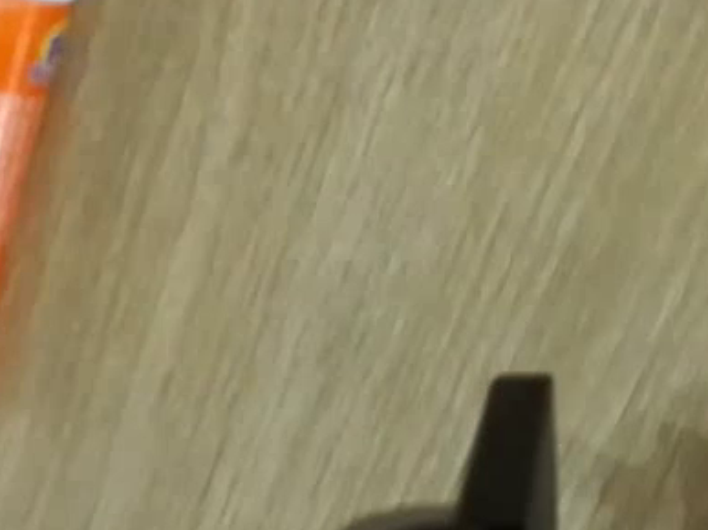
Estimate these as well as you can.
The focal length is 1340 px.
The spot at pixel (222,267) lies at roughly 0.28m from the camera.
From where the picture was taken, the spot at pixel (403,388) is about 0.28m away.
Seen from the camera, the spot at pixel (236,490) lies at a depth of 0.30m.
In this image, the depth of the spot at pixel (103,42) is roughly 0.27m.
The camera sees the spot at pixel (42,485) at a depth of 0.31m.
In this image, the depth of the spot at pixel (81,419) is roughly 0.30m.
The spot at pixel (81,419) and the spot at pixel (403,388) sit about 0.07m from each other.
